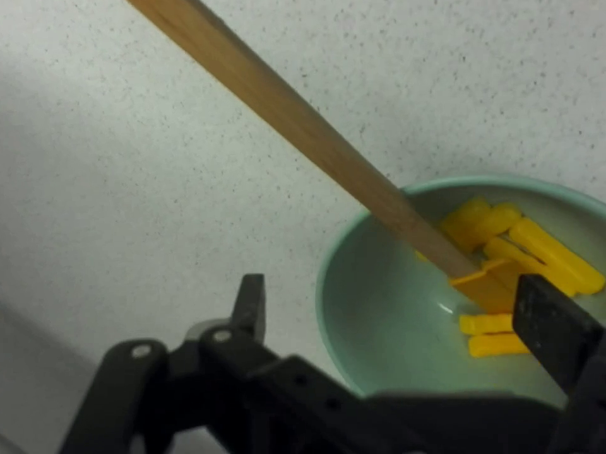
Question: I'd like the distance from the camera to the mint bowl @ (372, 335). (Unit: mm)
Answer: 269 mm.

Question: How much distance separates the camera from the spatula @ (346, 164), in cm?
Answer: 17.3 cm.

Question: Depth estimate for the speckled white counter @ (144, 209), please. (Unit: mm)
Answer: 404 mm.

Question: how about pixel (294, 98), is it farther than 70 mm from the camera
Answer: Yes.

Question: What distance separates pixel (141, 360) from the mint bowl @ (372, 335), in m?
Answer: 0.186 m.

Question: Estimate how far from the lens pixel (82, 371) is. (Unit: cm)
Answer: 55.5 cm.

